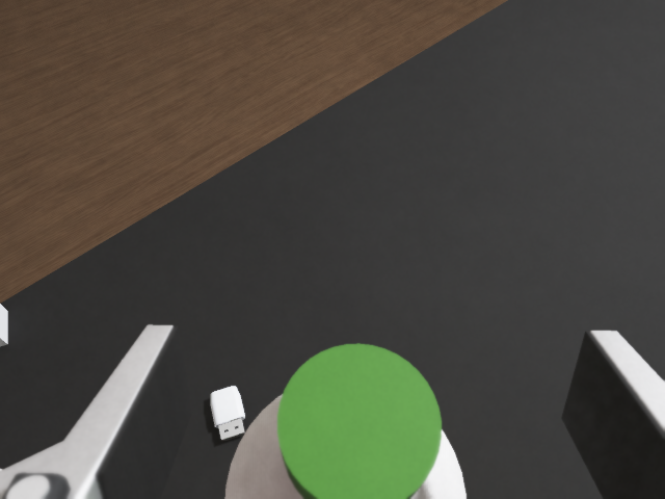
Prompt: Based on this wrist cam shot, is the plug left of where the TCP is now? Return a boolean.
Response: True

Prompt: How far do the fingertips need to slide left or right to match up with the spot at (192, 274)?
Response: Left by 118 mm.

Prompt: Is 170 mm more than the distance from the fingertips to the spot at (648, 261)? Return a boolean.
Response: False

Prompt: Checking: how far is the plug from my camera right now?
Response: About 299 mm.

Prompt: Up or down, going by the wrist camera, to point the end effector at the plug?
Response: Down.

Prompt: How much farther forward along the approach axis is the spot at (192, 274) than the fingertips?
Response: About 237 mm.

